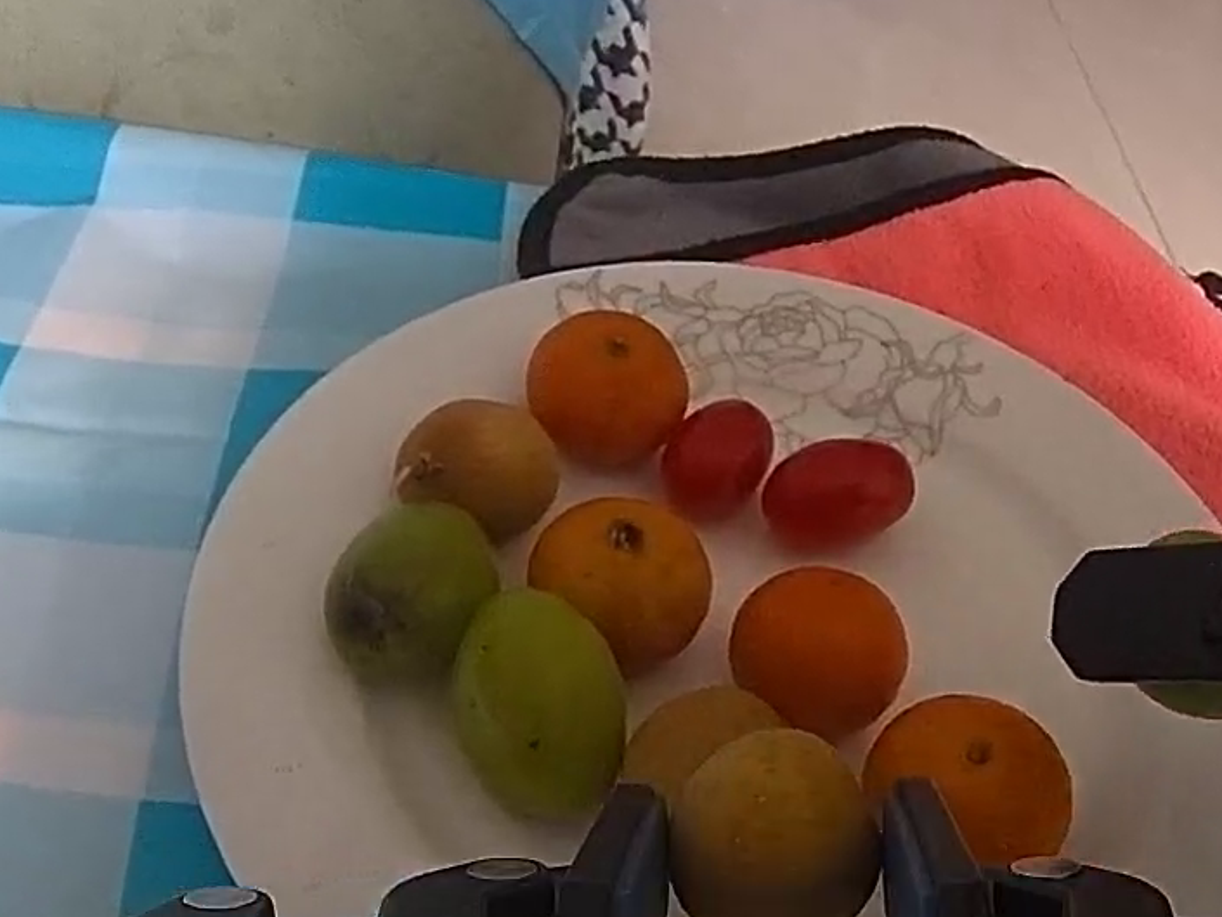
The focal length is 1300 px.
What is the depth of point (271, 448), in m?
0.23
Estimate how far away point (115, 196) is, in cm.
29.9
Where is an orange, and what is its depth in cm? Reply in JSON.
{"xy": [1001, 772], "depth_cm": 19.2}
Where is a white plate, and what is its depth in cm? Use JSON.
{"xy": [335, 787], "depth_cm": 19.0}
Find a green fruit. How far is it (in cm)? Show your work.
Pixel: (538, 678)
Opposite edges: (539, 591), (539, 817)
Size in pixels = 817 - 591 = 226 px
Physical size ≈ 3.5 cm
Distance from the camera = focal length × physical size / size in pixels = 1300 × 3.5 / 226 = 20.1 cm
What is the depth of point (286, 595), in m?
0.21
